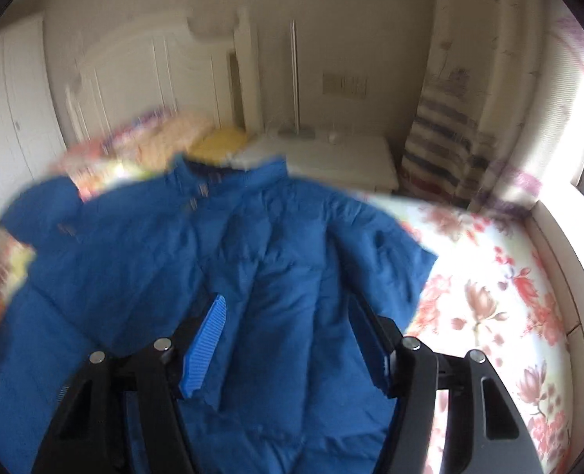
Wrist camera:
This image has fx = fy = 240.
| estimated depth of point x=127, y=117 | 106.8 cm. |
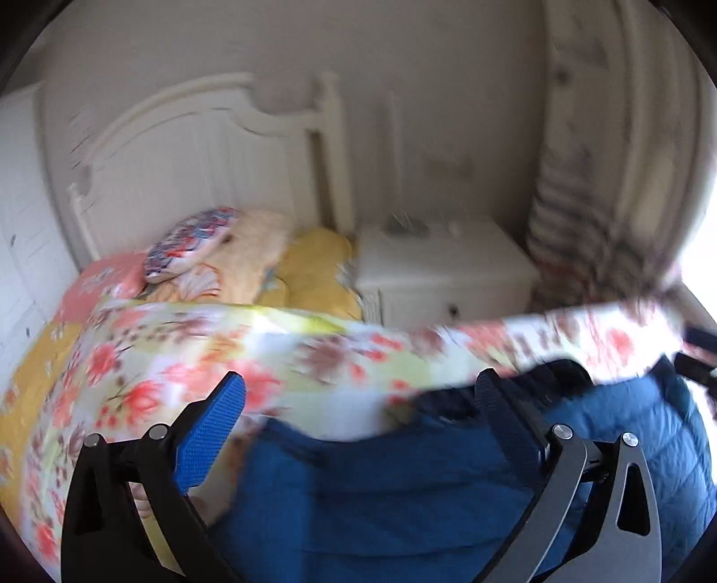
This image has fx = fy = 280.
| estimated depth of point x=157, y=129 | 71.1 cm. |
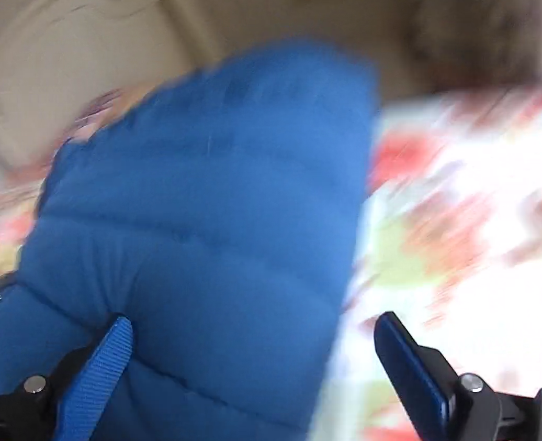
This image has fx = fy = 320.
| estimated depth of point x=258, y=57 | 26.2 cm. |
